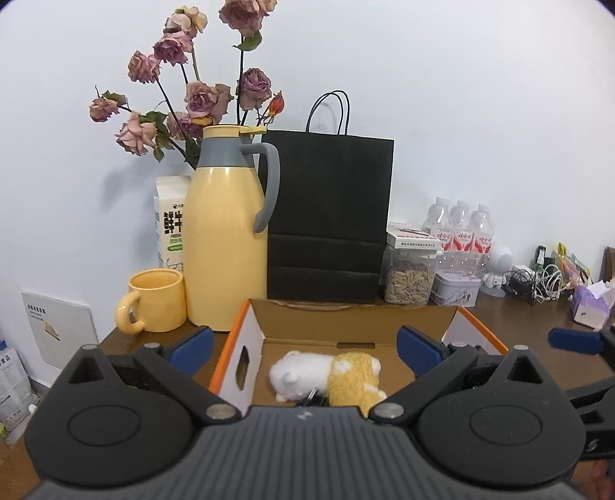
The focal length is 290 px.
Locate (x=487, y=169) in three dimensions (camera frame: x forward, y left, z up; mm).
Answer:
(609, -469, 227)

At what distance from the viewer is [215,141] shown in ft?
1.23

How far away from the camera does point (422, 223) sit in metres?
0.65

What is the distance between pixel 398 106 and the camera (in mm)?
573

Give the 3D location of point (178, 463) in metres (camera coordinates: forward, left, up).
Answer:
(0.041, 0.024, -0.040)

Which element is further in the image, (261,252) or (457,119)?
(457,119)

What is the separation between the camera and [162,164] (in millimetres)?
602

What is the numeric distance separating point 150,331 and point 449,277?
581 millimetres

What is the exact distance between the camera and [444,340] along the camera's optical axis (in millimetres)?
413

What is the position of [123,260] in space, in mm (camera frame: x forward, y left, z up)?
(661, 492, -10)

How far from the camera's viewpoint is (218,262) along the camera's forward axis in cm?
39.8

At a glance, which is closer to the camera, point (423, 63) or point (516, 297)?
point (423, 63)

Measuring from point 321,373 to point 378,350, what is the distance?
15.6 centimetres

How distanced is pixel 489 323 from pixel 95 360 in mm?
619

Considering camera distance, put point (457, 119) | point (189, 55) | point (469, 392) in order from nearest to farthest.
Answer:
point (469, 392)
point (189, 55)
point (457, 119)

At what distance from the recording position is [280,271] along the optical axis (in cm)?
55.7

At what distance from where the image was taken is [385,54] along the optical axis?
0.53 metres

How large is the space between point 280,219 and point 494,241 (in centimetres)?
57.4

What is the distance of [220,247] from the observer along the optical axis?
0.39 metres

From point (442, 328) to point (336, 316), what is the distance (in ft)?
0.58

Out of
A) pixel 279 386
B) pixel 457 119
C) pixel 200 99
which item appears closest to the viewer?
pixel 279 386

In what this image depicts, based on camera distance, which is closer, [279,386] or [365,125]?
[279,386]

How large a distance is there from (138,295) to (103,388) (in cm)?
36.8
